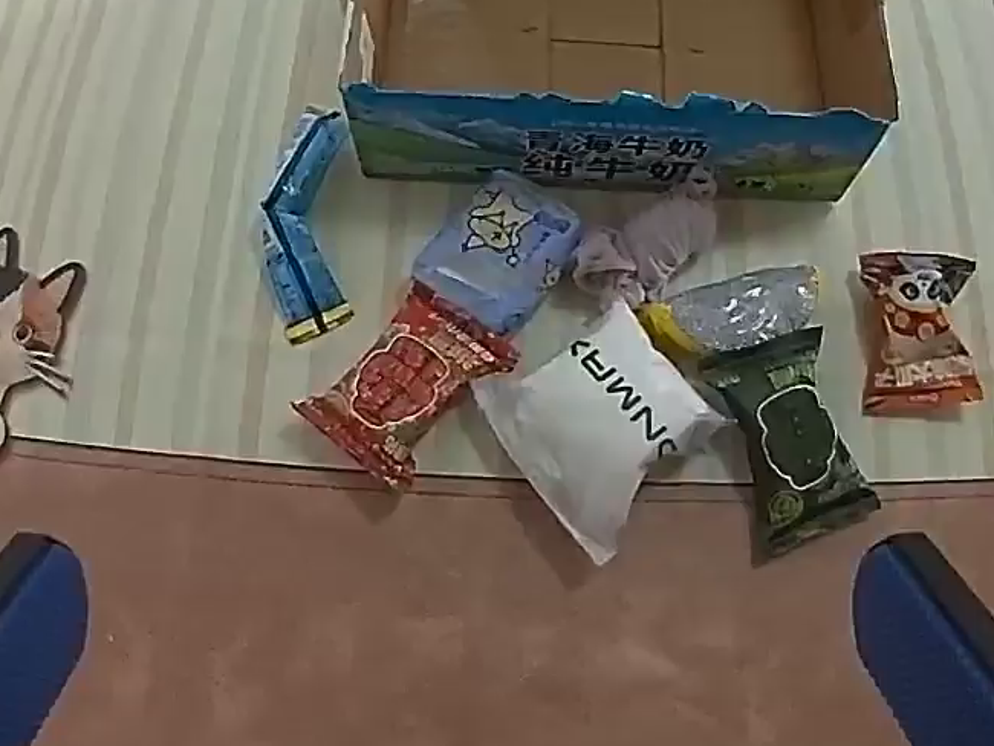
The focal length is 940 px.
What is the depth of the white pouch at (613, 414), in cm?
52.8
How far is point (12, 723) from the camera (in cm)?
9.2
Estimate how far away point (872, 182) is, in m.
0.615
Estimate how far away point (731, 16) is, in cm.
66.1
